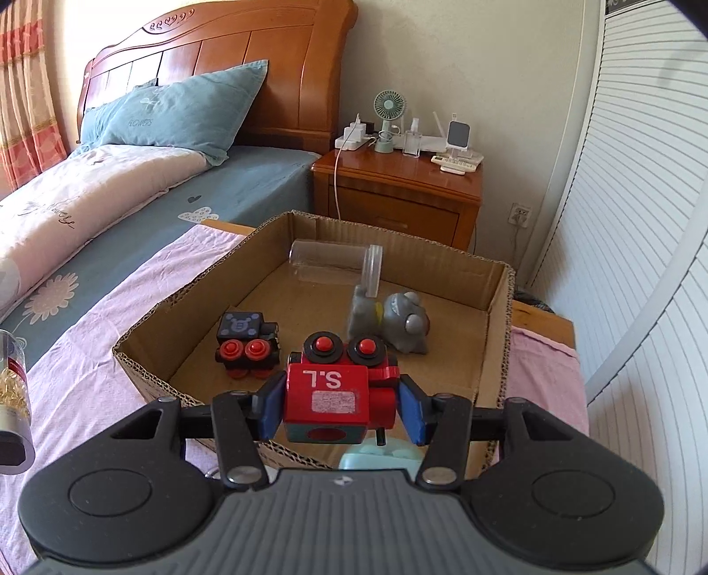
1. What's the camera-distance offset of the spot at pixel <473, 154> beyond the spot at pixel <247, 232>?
The gap is 50.0 centimeters.
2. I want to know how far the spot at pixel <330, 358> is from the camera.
13.8 centimeters, roughly.
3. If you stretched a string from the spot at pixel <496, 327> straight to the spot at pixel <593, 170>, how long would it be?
That's roughly 86.6 centimeters.
